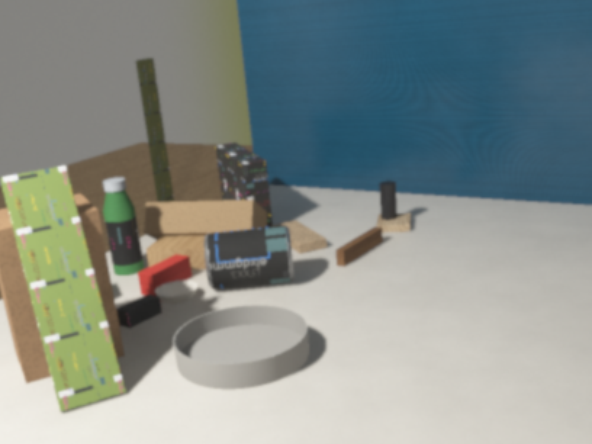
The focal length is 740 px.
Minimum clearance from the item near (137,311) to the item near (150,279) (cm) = 4 cm
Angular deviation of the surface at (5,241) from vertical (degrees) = 0 degrees
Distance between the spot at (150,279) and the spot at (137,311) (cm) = 8 cm
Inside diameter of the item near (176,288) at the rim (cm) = 5 cm
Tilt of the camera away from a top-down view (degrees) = 73 degrees
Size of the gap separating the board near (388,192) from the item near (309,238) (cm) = 9 cm
